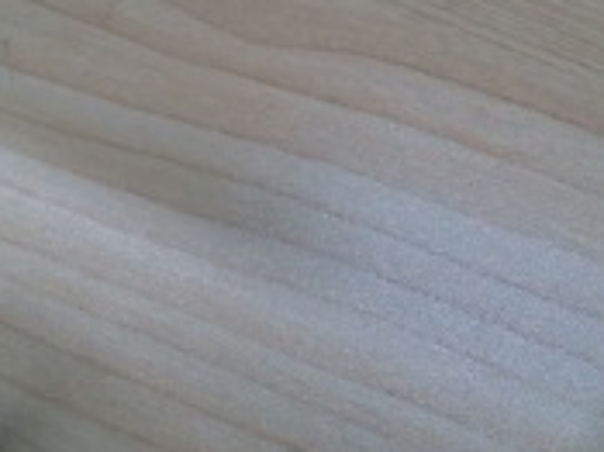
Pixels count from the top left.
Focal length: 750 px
Operator: Is the point at (433, 63) less than 0.053 metres from the camera?
A: No
B: Yes
Robot: A
Operator: Work out how far the point at (250, 429) is from the camera's viewpoint.
A: 0.14 metres
B: 0.10 metres
C: 0.20 metres
Robot: B
Operator: What's the distance from my viewpoint to the point at (336, 419)?
A: 0.10 metres
B: 0.05 metres
C: 0.20 metres
D: 0.02 metres
Robot: A
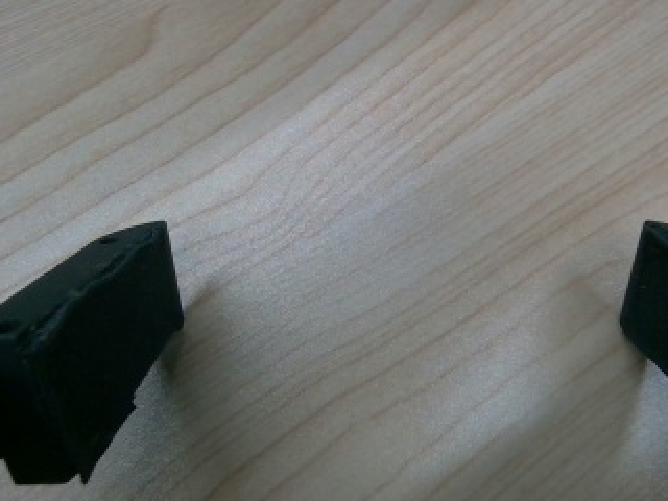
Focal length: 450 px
Operator: Is the point at (40, 101) less than 0.29 metres from the camera?
A: No
B: Yes
Robot: B
Operator: Work out how far the point at (616, 259) is from the camera's viewpoint.
A: 0.19 metres
B: 0.10 metres
Robot: B
Operator: What's the distance from my viewpoint to the point at (209, 249)?
A: 0.21 metres
B: 0.05 metres
C: 0.41 metres
D: 0.11 metres
Robot: D
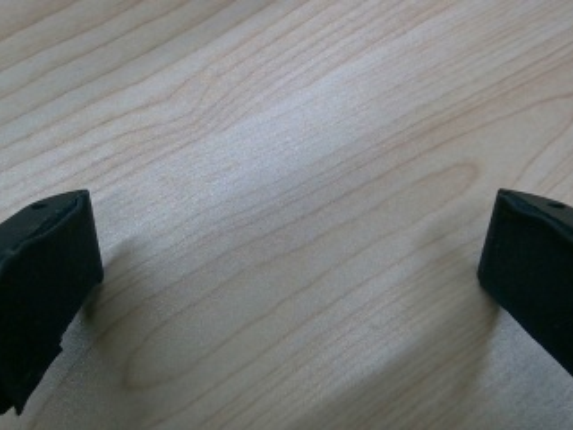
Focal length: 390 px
Operator: Is the point at (290, 34) less than 0.24 metres from the camera?
A: No
B: Yes
Robot: B
Operator: Work out how far the point at (367, 314) is from the camera's viewpoint.
A: 0.05 metres
B: 0.03 metres
C: 0.09 metres
Robot: C
Operator: What's the distance from my viewpoint to the point at (153, 74)?
A: 0.22 metres
B: 0.06 metres
C: 0.42 metres
D: 0.12 metres
Robot: D
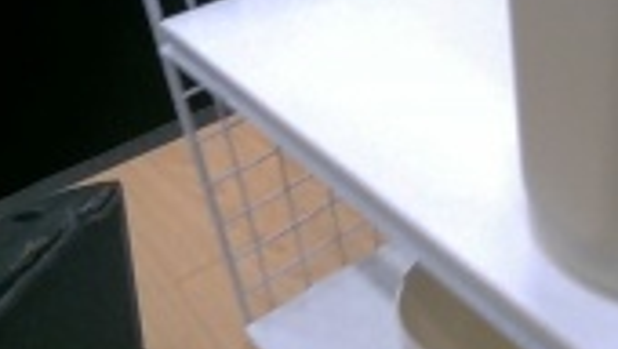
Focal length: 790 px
Operator: Is the point at (318, 172) less than 0.16 metres from the camera?
A: No
B: Yes
Robot: A
Operator: Work out how far the point at (30, 256) is from the camera's viewpoint.
A: 0.01 metres
B: 0.04 metres
C: 0.08 metres
D: 0.03 metres
Robot: C
Operator: What's the distance from my viewpoint to the point at (514, 332)?
A: 0.19 metres
B: 0.42 metres
Robot: A
